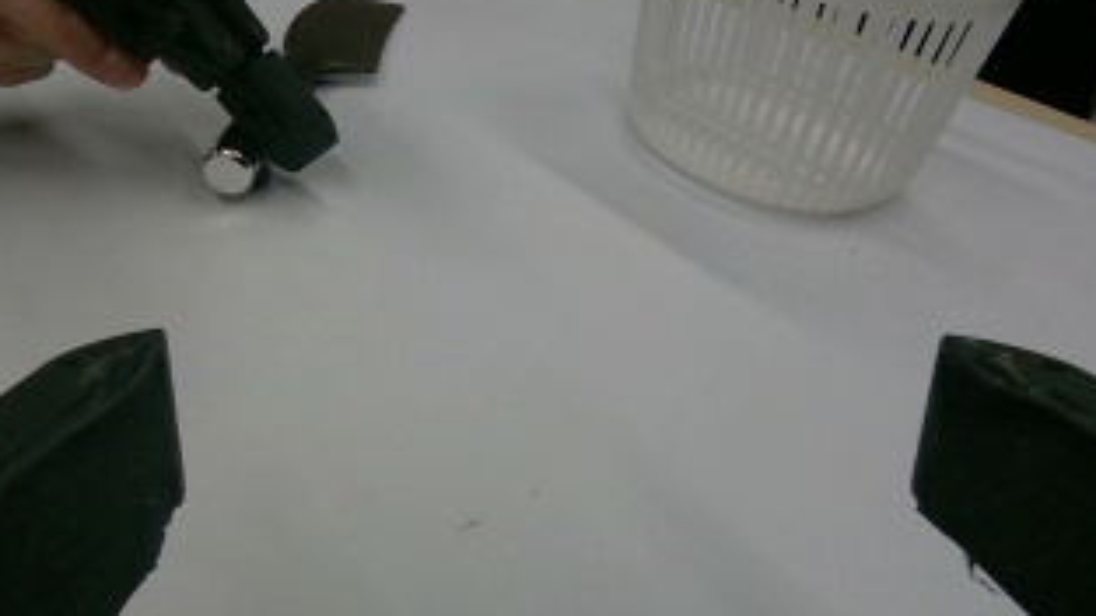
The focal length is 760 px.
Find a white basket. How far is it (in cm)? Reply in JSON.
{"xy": [824, 12], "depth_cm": 25.3}
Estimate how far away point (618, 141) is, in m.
0.341
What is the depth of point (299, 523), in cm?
18.3
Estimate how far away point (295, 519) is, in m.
0.184
